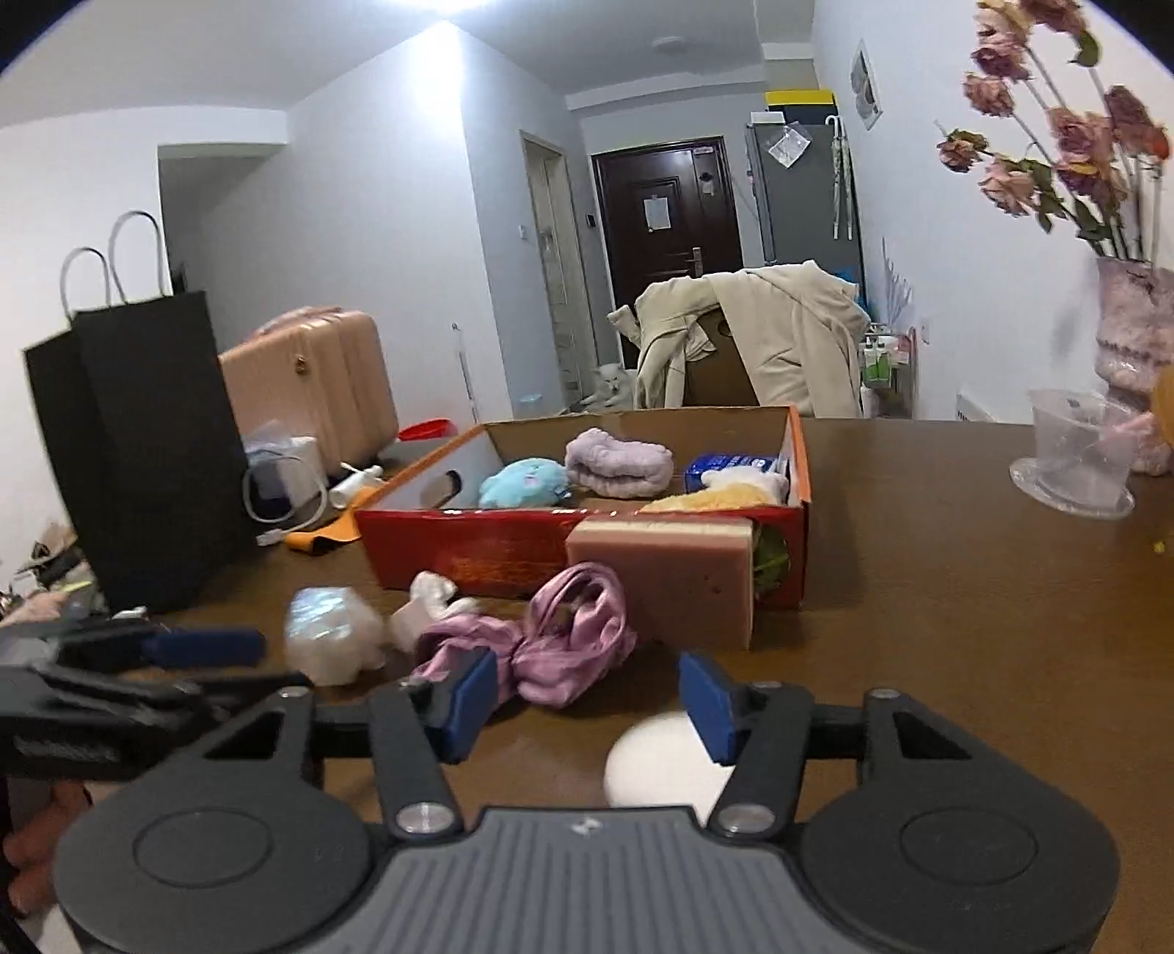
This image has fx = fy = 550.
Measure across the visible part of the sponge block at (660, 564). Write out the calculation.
Physical size ≈ 7.2 cm
Opposite edges: (657, 640), (663, 516)
Apparent size = sqrt((663 - 657)^2 + (640 - 516)^2) = 124 px
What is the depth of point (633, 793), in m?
0.184
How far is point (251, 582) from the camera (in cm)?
47.9
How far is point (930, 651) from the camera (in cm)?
26.0
